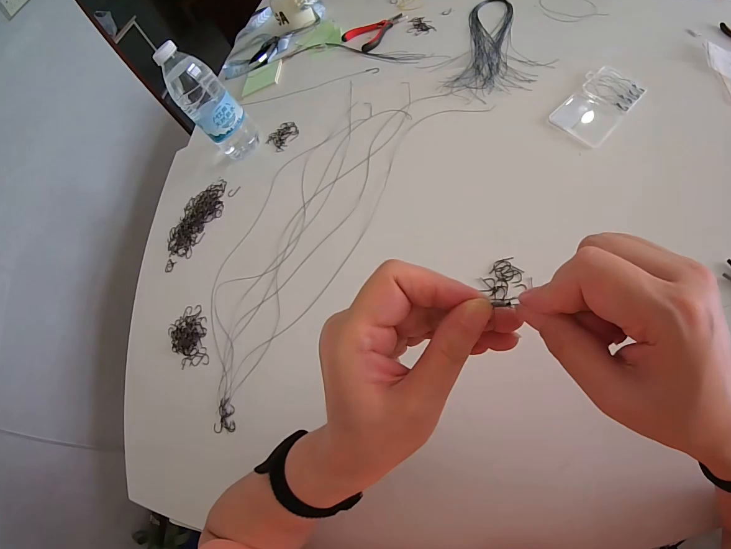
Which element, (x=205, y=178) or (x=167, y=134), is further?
(x=167, y=134)

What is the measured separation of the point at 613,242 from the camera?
125 mm

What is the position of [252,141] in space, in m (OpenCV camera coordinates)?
(-0.175, -0.192, 0.526)

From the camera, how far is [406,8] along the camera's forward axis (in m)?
0.57

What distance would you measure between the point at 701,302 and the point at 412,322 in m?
0.13

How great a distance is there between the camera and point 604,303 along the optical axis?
0.374 feet

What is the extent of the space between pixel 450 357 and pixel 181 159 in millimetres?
613

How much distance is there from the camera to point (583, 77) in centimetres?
38.1

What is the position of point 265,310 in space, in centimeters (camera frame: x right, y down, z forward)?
(-11.5, 3.9, 42.1)

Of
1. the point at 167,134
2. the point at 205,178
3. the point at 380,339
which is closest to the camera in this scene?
the point at 380,339

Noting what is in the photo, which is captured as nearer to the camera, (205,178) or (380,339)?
(380,339)

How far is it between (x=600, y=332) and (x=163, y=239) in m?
0.58

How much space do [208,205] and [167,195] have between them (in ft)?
0.38

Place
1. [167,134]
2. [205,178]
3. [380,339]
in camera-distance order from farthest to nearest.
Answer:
[167,134] > [205,178] > [380,339]

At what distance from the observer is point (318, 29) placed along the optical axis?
62.5 centimetres

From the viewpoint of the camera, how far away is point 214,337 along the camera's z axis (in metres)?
0.43

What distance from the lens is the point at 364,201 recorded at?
42.6cm

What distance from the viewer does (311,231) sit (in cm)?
43.8

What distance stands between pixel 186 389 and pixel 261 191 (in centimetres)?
26.9

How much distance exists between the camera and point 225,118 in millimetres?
458

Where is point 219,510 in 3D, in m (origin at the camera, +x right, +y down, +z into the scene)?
(-0.138, 0.195, 0.265)

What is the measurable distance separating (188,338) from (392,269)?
1.222 ft
